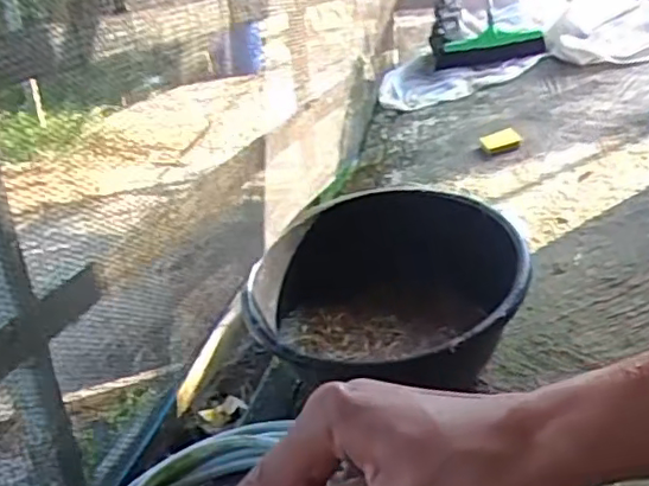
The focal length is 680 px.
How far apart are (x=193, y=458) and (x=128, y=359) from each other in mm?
641

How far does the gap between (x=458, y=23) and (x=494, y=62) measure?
28.4 cm

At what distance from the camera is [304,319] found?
144.8cm

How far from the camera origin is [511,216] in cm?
176.1

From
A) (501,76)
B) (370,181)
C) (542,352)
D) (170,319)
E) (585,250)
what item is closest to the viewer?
(542,352)

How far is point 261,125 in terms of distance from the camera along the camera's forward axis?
198.8 centimetres

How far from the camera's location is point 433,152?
214.1 cm

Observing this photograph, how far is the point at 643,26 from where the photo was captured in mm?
2510

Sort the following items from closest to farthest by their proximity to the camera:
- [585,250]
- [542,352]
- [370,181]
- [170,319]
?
[542,352], [585,250], [170,319], [370,181]

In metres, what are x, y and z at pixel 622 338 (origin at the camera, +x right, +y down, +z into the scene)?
(0.585, 0.188, 1.359)

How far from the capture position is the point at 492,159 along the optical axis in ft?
6.67

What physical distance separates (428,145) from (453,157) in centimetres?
12.2

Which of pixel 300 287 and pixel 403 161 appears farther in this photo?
pixel 403 161

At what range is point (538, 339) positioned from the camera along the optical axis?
1.41 meters

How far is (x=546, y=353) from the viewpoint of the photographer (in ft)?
4.50

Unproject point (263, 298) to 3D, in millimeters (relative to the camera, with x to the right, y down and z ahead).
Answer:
(-128, 117, 1437)

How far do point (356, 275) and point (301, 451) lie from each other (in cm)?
122.4

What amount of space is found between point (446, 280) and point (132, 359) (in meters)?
0.91

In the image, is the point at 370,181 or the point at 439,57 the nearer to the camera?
the point at 370,181

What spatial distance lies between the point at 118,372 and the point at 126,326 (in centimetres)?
14.0

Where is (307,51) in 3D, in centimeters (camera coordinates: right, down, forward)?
(-3.5, -40.0, 142.0)

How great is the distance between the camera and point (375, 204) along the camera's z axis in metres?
1.50

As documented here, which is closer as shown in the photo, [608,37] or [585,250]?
[585,250]
